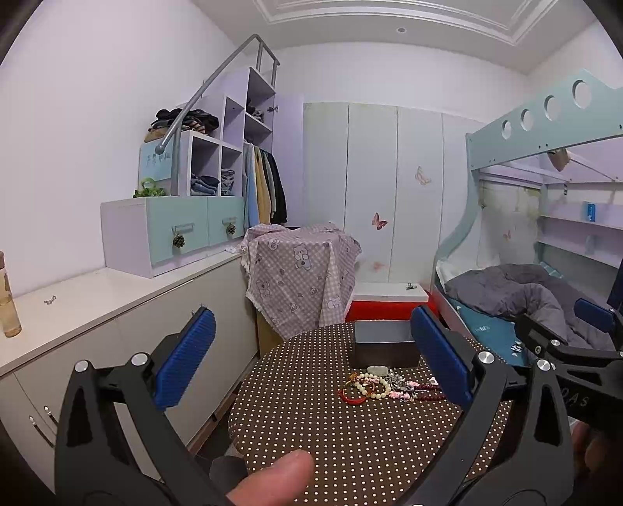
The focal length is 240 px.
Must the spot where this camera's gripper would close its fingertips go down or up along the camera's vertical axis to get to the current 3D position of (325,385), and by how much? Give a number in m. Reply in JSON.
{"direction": "down", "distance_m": 0.233}

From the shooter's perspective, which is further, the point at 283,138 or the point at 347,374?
the point at 283,138

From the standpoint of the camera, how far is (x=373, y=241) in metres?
1.852

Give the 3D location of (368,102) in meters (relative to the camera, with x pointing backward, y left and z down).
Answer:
(-1.689, -0.452, -1.115)

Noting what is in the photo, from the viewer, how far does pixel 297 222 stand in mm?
1854

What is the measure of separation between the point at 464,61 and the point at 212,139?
2287 mm

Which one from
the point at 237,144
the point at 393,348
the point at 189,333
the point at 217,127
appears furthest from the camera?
the point at 237,144

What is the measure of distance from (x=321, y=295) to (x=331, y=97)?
155.8 cm

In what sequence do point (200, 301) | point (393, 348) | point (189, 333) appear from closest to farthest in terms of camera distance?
point (189, 333) < point (393, 348) < point (200, 301)

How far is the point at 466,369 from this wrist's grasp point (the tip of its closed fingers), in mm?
88

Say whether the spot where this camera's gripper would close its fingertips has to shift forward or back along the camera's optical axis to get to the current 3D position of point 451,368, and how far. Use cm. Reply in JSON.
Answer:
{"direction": "back", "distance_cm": 6.4}

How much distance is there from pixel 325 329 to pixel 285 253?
682 millimetres

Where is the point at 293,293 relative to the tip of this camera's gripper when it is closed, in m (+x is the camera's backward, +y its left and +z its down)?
(-1.104, 0.101, 0.242)

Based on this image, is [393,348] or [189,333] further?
[393,348]

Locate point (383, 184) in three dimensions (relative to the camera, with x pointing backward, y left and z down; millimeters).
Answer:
(-1772, -545, -430)

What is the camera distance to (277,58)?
5.724 ft

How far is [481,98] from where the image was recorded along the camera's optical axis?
4.808 ft

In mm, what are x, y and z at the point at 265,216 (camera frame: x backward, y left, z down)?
(-1486, 295, -146)

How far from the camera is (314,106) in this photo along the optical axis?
1761 mm

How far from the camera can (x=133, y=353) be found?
1.608 ft

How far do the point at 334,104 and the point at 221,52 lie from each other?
104.3 centimetres

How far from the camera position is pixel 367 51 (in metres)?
1.599

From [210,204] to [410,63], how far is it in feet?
6.510

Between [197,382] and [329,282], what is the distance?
774mm

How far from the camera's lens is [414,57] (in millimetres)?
1528

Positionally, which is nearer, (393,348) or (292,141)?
(393,348)

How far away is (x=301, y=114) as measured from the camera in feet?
5.663
